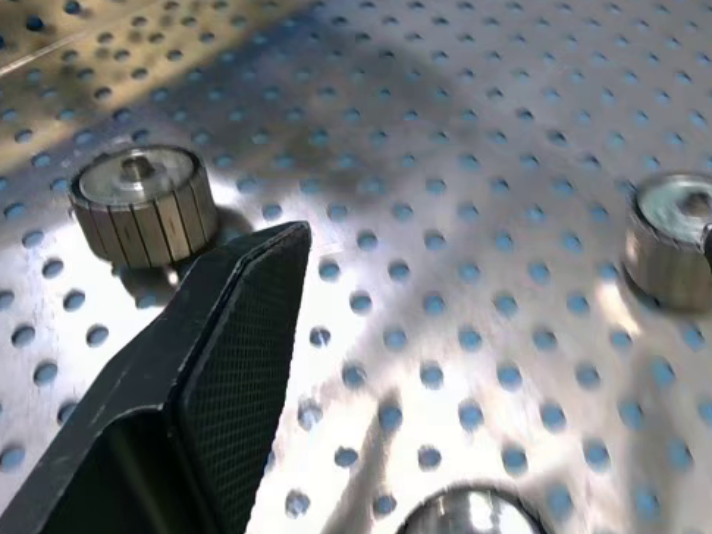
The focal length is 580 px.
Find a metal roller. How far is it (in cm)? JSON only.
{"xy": [141, 198], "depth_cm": 15.1}
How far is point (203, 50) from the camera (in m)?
0.23
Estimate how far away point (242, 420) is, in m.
0.07
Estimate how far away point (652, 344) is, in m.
0.16
